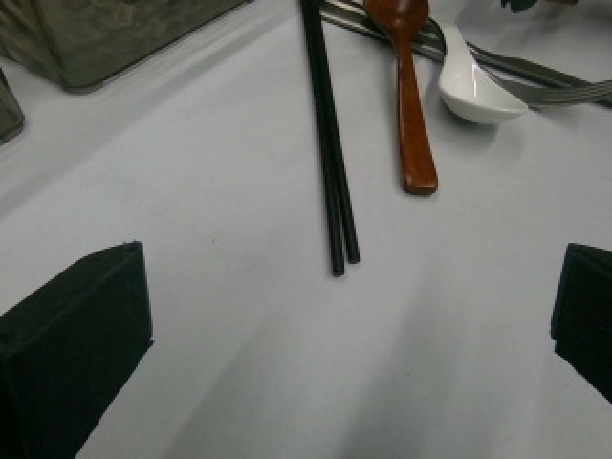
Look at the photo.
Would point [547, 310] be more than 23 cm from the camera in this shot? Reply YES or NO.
NO.
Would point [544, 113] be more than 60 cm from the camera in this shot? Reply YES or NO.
NO.
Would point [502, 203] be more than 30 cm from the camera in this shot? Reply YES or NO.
NO.
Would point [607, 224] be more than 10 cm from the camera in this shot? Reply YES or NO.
YES.
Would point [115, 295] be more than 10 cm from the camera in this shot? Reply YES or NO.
NO.
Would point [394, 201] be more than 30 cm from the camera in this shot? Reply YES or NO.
NO.
